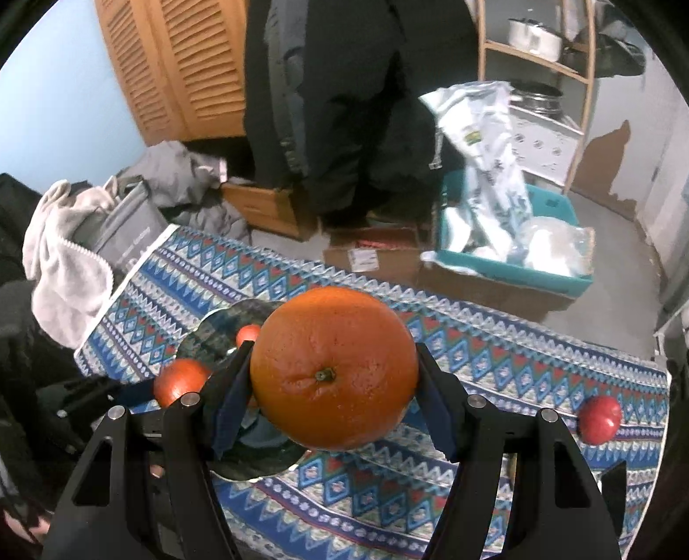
Prompt: Find the distance between the spot at pixel 470,228 and the camera. No need to be exact. Reply in plain English.
Response: The distance between the camera and the spot at pixel 470,228 comes out to 51 cm.

Prompt: Given 36 cm, is the spot at pixel 179,245 nearer the camera than that?
Response: No

Prompt: depth check: the spot at pixel 410,327 beyond the spot at pixel 349,499?
Response: Yes

Prompt: Please report the distance between the lens and the spot at pixel 199,201. No need to be exact. Reply in plain English.
Response: In camera coordinates, the spot at pixel 199,201 has a depth of 79 cm.

Prompt: If I'm looking through this camera, how far away is the spot at pixel 491,425? No need to be exact. Reply in plain English.
Response: The range from the camera to the spot at pixel 491,425 is 6 cm.

Prompt: Find the distance between the spot at pixel 456,161 and the camera. No need to be exact. Reply in plain English.
Response: The spot at pixel 456,161 has a depth from the camera of 53 cm.

